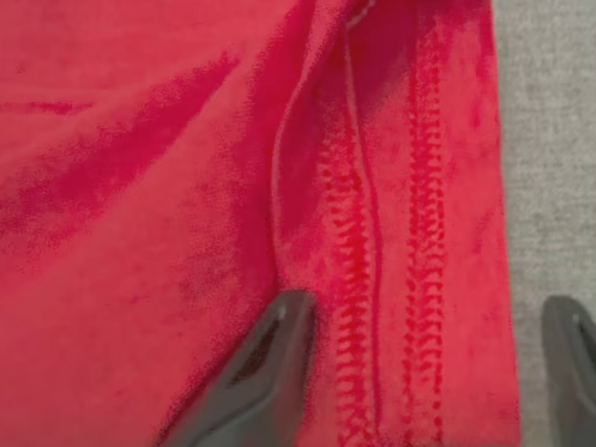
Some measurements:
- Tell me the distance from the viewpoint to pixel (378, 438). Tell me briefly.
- 0.091 m or so.
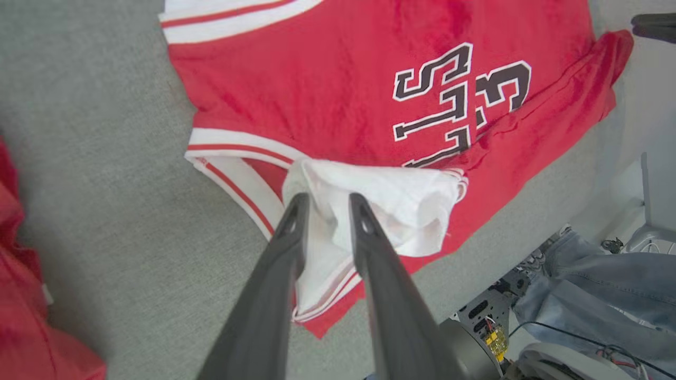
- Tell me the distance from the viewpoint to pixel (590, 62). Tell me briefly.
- 0.259 m or so.
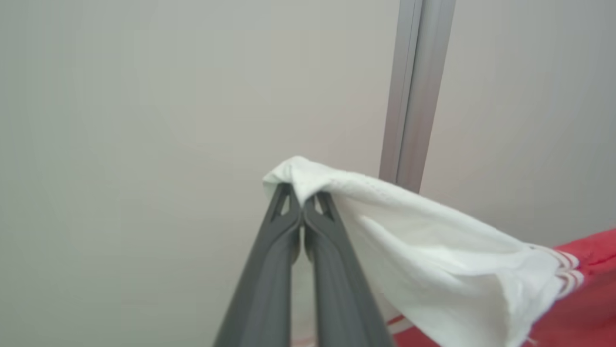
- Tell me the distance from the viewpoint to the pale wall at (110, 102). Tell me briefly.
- 0.313 m or so.
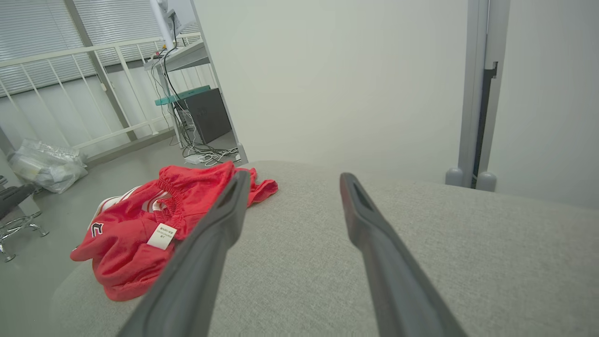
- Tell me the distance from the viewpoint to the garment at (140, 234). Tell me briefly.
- 0.306 m or so.
